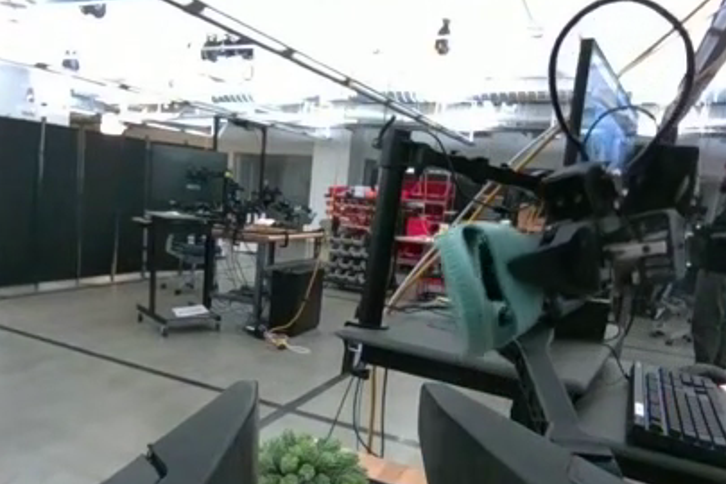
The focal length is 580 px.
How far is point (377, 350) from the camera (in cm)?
109.7
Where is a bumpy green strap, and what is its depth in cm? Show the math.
Position in the image: (495, 307)
Edge pixels: (482, 222), (509, 343)
Size in the image = √((509 − 482)² + (343 − 222)²) = 124 px
Physical size ≈ 10.2 cm
Depth = focal length × physical size ÷ size in the image = 580 × 10.2 ÷ 124 = 47.7 cm
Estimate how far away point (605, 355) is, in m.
1.055
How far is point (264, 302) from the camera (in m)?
4.789
